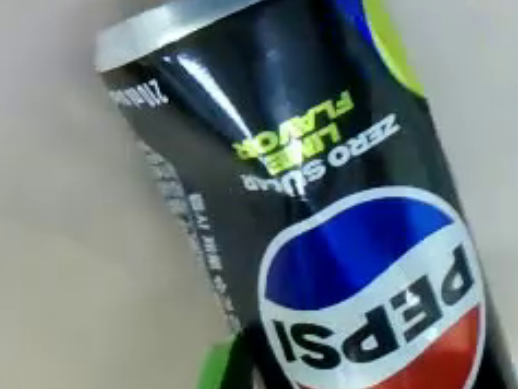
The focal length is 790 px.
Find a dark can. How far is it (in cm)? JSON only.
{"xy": [265, 88], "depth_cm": 12.8}
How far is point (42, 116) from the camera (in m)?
0.16
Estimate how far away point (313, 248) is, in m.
0.13
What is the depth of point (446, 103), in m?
0.18
